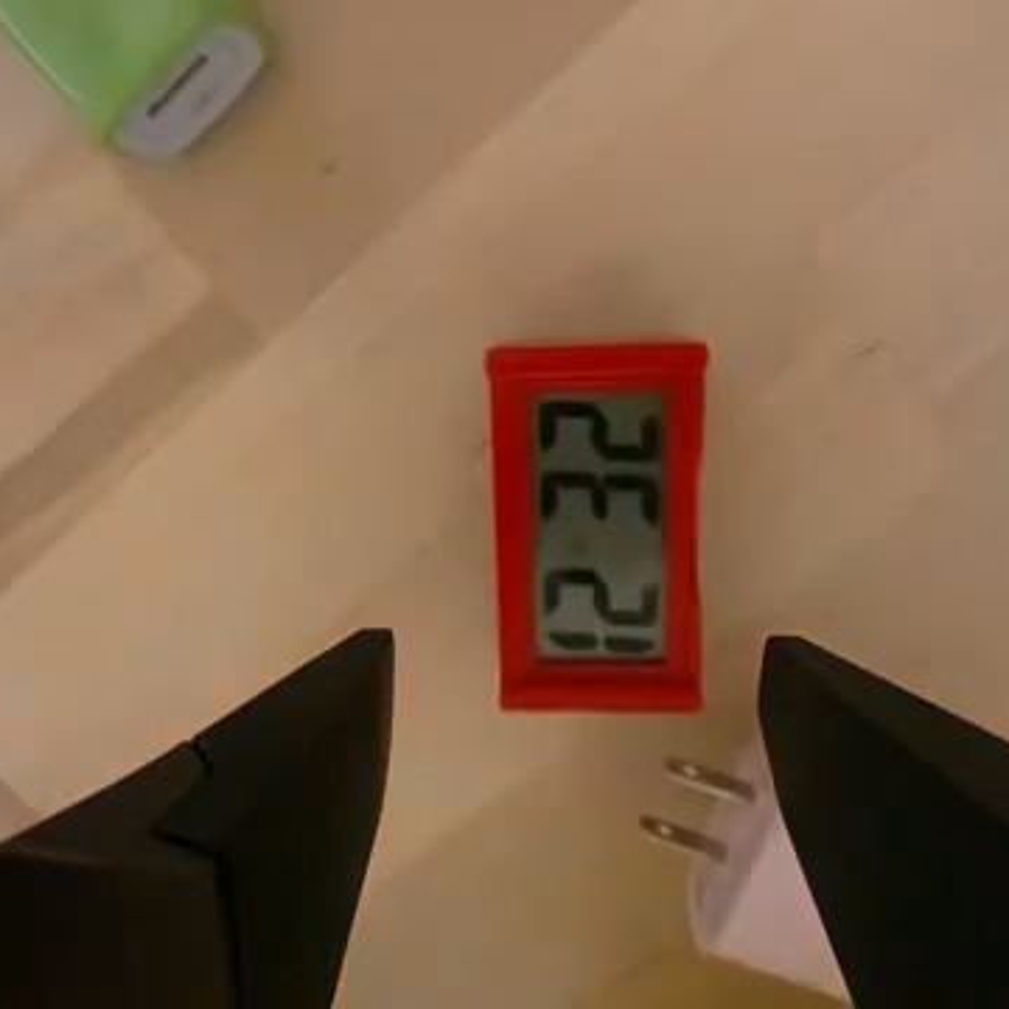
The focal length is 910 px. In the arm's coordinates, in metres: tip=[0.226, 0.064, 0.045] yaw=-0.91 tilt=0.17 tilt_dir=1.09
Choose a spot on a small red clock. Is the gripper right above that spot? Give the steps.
Small red clock: at (598, 525)
Going straight down, the gripper lands at: (571, 575)
Gap right in the image: about 0.005 m
Gap up in the image: about 0.008 m
Image right, in the arm's axes = (cos(yaw), sin(yaw)) = (cos(-0.91), sin(-0.91)) = (0.614, -0.790)
Image up, in the arm's axes = (-sin(yaw), cos(yaw)) = (0.790, 0.614)
Move = gap right * image right + gap up * image up = 0.005 * (0.614, -0.790) + 0.008 * (0.790, 0.614) = (0.009, 0.001) m
New position = tip + move = (0.226, 0.064) + (0.009, 0.001) = (0.235, 0.065) m
Distance to move = sqrt(0.009^2 + 0.001^2) = 0.009 m
Lined up (within 0.02 m)? 0.009 < 0.02, so yes
